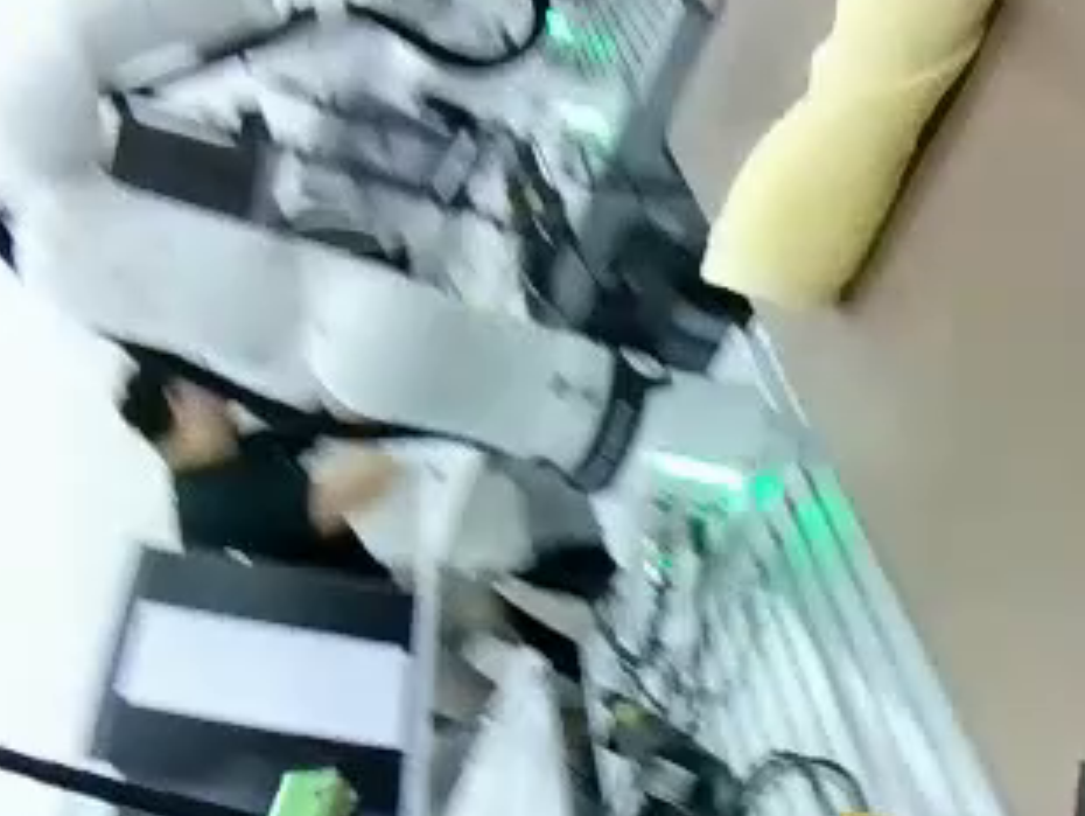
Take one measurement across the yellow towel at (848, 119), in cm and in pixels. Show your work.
Actual size ~ 6.4 cm
Endpoints: (804, 96), (912, 153)
Apparent size = sqrt((912 - 804)**2 + (153 - 96)**2) = 122 px
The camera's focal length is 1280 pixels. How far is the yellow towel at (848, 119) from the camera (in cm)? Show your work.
Depth = focal length * actual size / apparent size = 1280 * 6.4 / 122 = 67.1 cm
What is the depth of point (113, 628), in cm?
124.2
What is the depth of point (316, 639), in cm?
134.9
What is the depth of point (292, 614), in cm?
135.4
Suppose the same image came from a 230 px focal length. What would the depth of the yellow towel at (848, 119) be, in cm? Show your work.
Depth = focal length * actual size / apparent size = 230 * 6.4 / 122 = 12.1 cm
